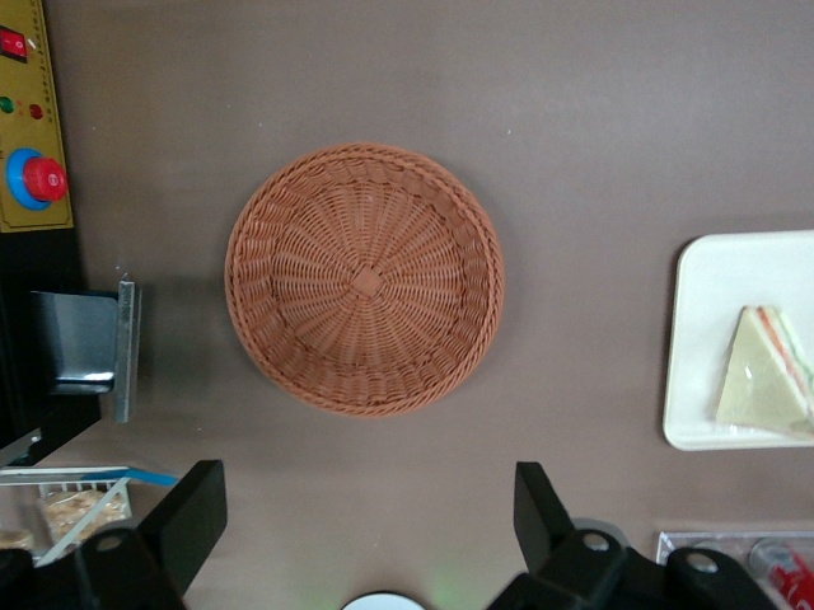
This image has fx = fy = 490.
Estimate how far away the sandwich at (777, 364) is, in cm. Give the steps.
Real span ≈ 14.2 cm
Endpoints: (763, 431), (787, 319)
Span in the image = √((787 − 763)² + (431 − 319)²) = 115 px
Distance = focal length × real span / span in the image = 490 × 14.2 / 115 = 60.5 cm
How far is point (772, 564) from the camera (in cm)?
62.6
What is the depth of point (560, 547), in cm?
10.4
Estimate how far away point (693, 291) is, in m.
0.563
